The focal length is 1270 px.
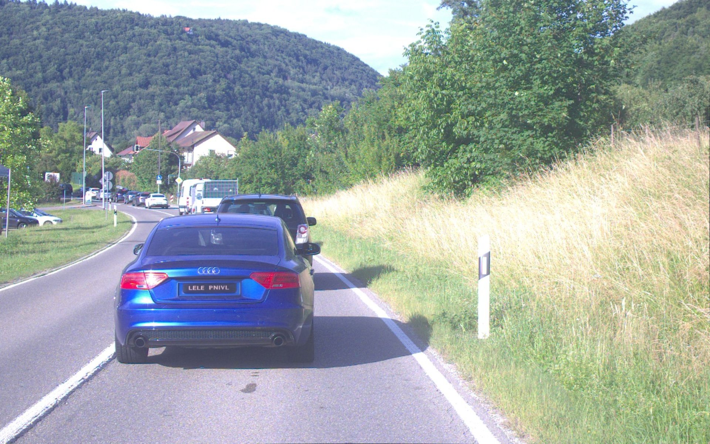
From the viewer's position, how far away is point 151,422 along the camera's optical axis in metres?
8.70

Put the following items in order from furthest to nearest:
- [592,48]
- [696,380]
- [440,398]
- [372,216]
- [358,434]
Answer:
[372,216] → [592,48] → [440,398] → [696,380] → [358,434]

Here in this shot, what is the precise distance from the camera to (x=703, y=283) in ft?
41.7

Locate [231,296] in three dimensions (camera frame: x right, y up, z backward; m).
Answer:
(-1.04, -0.67, -10.87)

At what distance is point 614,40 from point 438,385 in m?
24.8

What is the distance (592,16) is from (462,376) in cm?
2444

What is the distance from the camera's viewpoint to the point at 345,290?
21.2 meters

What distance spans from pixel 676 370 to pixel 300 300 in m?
3.26

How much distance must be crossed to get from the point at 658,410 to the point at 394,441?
1669 mm

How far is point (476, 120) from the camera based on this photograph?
40.2m

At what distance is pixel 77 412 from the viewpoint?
9089 mm

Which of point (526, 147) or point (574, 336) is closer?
point (574, 336)

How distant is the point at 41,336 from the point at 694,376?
304 inches

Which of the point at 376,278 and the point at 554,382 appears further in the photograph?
the point at 376,278

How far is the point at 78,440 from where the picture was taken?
808 cm

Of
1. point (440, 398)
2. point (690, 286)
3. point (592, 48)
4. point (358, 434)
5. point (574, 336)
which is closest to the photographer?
point (358, 434)

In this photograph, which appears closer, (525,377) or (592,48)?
(525,377)

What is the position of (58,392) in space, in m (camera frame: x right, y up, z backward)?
(-2.32, -1.36, -9.97)

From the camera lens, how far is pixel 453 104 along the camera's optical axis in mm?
41125

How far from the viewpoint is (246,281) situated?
35.4 feet

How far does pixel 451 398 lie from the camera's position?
9.84 m

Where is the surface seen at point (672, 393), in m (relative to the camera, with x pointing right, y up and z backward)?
(2.12, -1.16, -8.42)

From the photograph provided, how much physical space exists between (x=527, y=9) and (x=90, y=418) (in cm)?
2779
